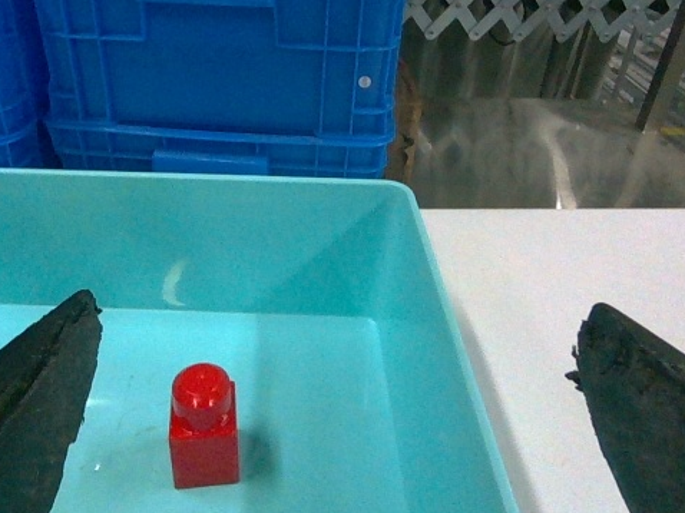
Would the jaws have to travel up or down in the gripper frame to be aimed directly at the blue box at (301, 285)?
Down

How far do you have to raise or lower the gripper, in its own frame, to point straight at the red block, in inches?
5.6 inches down

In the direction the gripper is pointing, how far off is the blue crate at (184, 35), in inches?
15.3 inches

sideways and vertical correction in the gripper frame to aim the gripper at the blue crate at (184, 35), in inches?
3.9 inches to the left and 2.3 inches down

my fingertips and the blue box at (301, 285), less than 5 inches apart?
No

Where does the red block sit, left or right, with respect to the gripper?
Left

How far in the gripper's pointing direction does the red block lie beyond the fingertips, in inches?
3.6 inches

